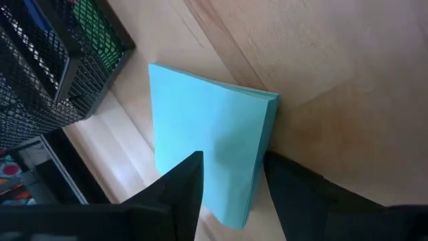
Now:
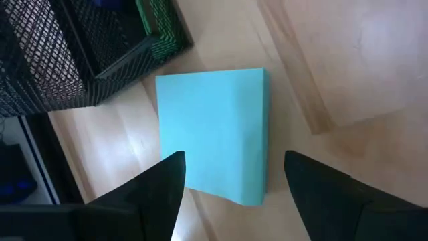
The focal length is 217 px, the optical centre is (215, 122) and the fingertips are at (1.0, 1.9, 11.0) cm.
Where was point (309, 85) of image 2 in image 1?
[245, 65]
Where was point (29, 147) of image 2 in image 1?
[56, 162]
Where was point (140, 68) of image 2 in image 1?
[95, 82]
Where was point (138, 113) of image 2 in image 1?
[119, 121]
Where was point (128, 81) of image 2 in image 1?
[95, 94]
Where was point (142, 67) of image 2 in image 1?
[96, 80]
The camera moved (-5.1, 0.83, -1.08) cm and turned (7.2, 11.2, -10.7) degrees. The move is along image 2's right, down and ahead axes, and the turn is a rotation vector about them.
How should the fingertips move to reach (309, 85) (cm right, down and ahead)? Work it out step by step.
In image 1: (245, 65)
Lens distortion: small
Corrected for the turn = (245, 65) rotated by (-7.2, -11.2, 10.7) degrees = (210, 96)
Parallax in x = 210 - 309 = -99 px
Pixels from centre = 210 - 215 = -5 px
Depth = (focal length * move right - pixels from centre * move ahead) / parallax = (217 * (-5.1) - (-5) * (-1.08)) / (-99) = (-1106.7 - 5.4) / (-99) = -1112.1 / (-99) = 11.2 cm
Right of the camera = (x - centre x) * depth / focal length = (309 - 215) * 11.2 / 217 = 4.9 cm
Down from the camera = (y - centre y) * depth / focal length = (85 - 122) * 11.2 / 217 = -1.9 cm
From the fingertips = (right, down, depth) - fingertips = (4.9, -1.9, 11.2) - (1.0, 1.9, 11.0) = (3.9, -3.8, 0.2) cm
If I closed now, would that point be between the fingertips? no
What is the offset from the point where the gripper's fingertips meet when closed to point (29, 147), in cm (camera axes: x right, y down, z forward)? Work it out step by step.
In image 1: (56, 162)
Lens distortion: small
Corrected for the turn = (56, 162) rotated by (-7.2, -11.2, 10.7) degrees = (-36, 160)
Parallax in x = -36 - 29 = -65 px
Pixels from centre = -36 - 215 = -251 px
Depth = (focal length * move right - pixels from centre * move ahead) / parallax = (217 * (-5.1) - (-251) * (-1.08)) / (-65) = (-1106.7 - 271.08) / (-65) = -1377.78 / (-65) = 21.2 cm
Right of the camera ≈ -18.5 cm
Down from the camera ≈ 2.5 cm
From the fingertips = (right, down, depth) - fingertips = (-18.5, 2.5, 21.2) - (1.0, 1.9, 11.0) = (-19.5, 0.6, 10.2) cm
If I closed now, would that point be between the fingertips? no
